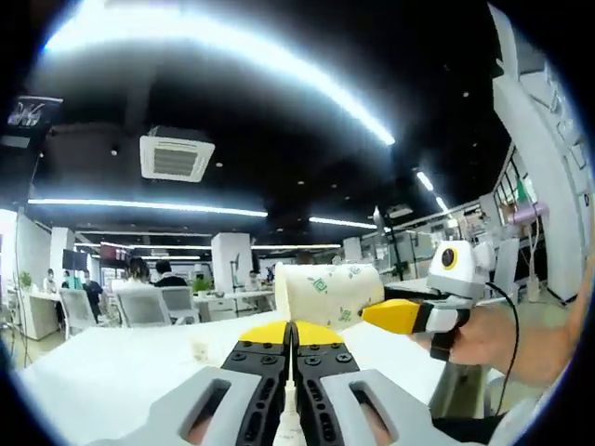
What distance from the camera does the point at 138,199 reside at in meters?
2.917

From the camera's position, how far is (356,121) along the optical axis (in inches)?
84.09

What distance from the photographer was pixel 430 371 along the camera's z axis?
243 millimetres

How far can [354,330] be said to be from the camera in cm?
64.5

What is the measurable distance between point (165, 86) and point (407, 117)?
291.4 centimetres

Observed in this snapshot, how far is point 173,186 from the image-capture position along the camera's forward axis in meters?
2.856

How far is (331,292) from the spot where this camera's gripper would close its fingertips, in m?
0.037

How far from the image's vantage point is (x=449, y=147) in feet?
8.320

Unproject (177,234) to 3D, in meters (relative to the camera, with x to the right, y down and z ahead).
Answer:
(-3.414, 0.063, 4.965)

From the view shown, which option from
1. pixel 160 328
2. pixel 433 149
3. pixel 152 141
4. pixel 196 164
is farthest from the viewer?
pixel 433 149

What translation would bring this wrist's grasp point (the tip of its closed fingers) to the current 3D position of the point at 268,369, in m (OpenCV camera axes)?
(-0.008, 0.005, -0.059)

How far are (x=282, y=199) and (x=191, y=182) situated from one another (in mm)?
1844

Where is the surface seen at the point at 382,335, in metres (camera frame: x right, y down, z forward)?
(0.279, 0.330, 0.522)

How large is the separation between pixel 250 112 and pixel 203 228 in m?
3.976

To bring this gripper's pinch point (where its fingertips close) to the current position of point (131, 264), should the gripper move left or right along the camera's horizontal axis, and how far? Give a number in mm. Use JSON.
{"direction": "left", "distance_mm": 1250}

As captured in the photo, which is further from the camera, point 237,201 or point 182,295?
point 237,201

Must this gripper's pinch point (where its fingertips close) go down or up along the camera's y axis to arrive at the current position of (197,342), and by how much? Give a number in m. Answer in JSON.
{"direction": "down", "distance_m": 0.241}

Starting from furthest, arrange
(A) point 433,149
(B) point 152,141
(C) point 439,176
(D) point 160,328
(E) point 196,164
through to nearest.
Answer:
(C) point 439,176
(A) point 433,149
(E) point 196,164
(B) point 152,141
(D) point 160,328

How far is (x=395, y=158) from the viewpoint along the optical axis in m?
2.940

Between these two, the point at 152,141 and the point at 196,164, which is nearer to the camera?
the point at 152,141

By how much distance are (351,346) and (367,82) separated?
2.265m

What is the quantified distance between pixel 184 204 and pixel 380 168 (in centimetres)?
378.8

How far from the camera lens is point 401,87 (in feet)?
5.048

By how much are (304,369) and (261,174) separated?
3.206 m

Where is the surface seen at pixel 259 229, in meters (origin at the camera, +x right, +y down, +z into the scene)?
(-1.035, -0.072, 5.691)

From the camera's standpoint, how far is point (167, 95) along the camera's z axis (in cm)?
134.4

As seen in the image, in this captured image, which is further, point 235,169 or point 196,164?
point 235,169
